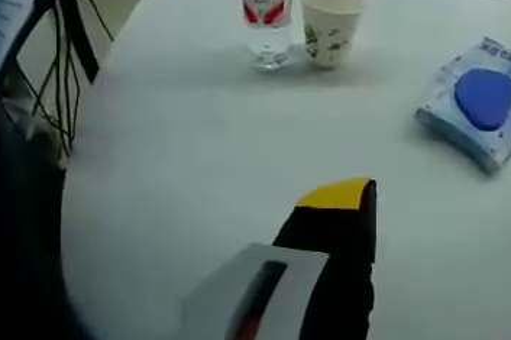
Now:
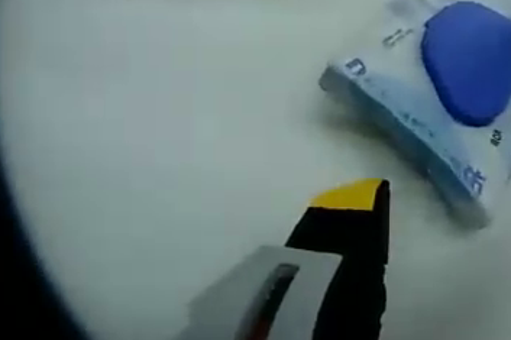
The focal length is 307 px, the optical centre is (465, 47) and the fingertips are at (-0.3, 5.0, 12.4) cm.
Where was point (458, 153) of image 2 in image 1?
[481, 141]
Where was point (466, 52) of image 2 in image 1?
[480, 96]
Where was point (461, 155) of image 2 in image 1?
[483, 142]
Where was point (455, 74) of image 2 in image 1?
[476, 108]
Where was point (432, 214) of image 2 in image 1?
[470, 173]
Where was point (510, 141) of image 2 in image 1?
[509, 135]
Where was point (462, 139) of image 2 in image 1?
[483, 137]
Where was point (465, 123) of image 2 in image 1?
[484, 130]
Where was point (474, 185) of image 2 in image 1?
[491, 154]
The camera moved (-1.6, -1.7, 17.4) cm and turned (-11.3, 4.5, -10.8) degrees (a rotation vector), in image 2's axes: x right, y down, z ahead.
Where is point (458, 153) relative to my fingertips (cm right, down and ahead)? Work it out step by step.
Same point in image 1: (481, 141)
Lens distortion: small
With the camera's turn undone = (481, 141) rotated by (11.3, -4.5, 10.8) degrees = (445, 77)
Shift in y = 77 − 153 = -76 px
Pixels from centre = 77 − 47 = 30 px
Depth = (focal length × move down − pixels from centre × move ahead) ÷ shift = (307 × (-1.7) − 30 × 17.4) ÷ (-76) = (-521.9 − 522) ÷ (-76) = -1043.9 ÷ (-76) = 13.7 cm
Right of the camera ≈ -0.3 cm
Down from the camera ≈ 4.9 cm
Offset = (right, down, depth) − fingertips = (-0.3, 4.9, 13.7) − (-0.3, 5.0, 12.4) = (0.0, -0.1, 1.3) cm
Between the fingers? maybe
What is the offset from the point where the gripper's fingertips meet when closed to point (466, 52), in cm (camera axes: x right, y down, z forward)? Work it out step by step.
Same point in image 1: (480, 96)
Lens distortion: small
With the camera's turn undone = (480, 96) rotated by (11.3, -4.5, 10.8) degrees = (452, 35)
Shift in y = 35 − 52 = -17 px
Pixels from centre = 35 − 47 = -12 px
Depth = (focal length × move down − pixels from centre × move ahead) ÷ shift = (307 × (-1.7) − (-12) × 17.4) ÷ (-17) = (-521.9 − (-208.8)) ÷ (-17) = -313.1 ÷ (-17) = 18.4 cm
Right of the camera = (x − centre x) × depth ÷ focal length = (466 − 465) × 18.4 ÷ 307 = 0.1 cm
Down from the camera = (y − centre y) × depth ÷ focal length = (52 − 47) × 18.4 ÷ 307 = 0.3 cm
Offset = (right, down, depth) − fingertips = (0.1, 0.3, 18.4) − (-0.3, 5.0, 12.4) = (0.4, -4.7, 6.0) cm
Between the fingers? no
